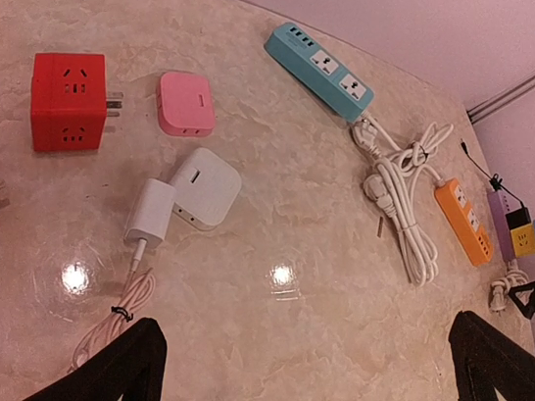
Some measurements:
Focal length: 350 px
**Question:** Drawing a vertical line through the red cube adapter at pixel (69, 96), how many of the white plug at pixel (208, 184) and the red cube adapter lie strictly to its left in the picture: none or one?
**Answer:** none

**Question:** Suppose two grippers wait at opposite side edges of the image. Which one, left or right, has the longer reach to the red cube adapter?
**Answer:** right

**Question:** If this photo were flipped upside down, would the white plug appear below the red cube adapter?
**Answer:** no

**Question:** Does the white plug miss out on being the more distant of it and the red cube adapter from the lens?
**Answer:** no

